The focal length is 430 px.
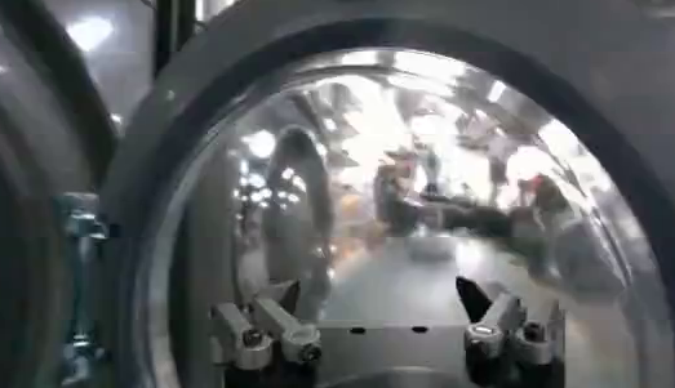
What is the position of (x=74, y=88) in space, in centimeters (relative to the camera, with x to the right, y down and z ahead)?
(-24.7, -10.0, 41.5)

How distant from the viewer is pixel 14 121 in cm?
37.2

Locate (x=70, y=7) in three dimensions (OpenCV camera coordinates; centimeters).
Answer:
(-25.4, -17.9, 42.0)

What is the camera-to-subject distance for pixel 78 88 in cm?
41.7

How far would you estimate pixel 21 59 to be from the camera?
1.250 ft

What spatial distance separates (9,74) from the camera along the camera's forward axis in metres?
0.371

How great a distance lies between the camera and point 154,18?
53.2 cm

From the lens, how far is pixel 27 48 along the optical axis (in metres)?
0.385

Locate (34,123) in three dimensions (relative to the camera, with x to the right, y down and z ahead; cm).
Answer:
(-26.2, -6.2, 38.4)

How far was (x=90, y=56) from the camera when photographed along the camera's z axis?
437mm

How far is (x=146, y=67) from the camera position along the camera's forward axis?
0.514 meters

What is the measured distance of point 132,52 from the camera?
19.40 inches

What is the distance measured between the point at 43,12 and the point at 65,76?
5.6cm
